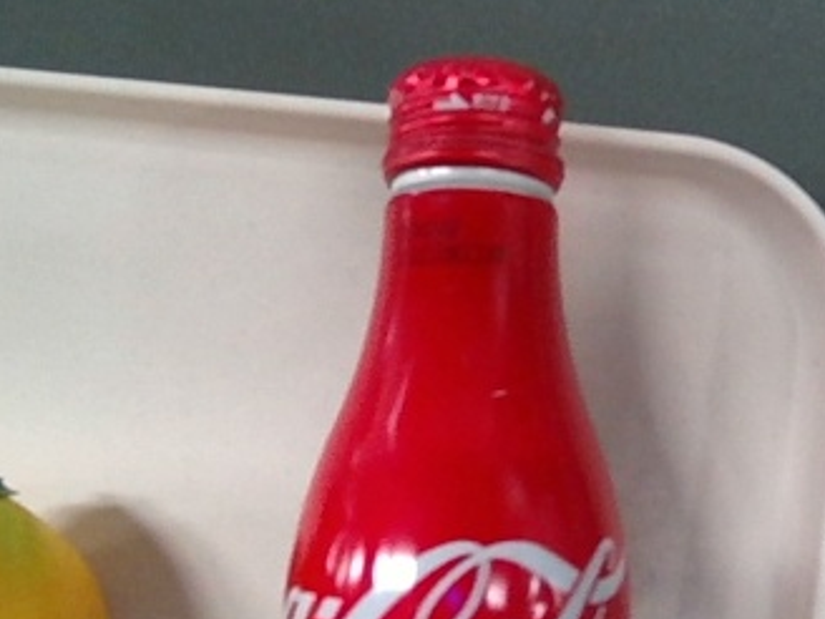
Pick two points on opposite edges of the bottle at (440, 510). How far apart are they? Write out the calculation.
True size: about 4.5 cm
Endpoints: (303, 510), (617, 510)
Apparent size = 617 - 303 = 314 px
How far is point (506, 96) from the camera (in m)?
0.140
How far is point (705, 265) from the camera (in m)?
0.184
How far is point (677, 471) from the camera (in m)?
0.179
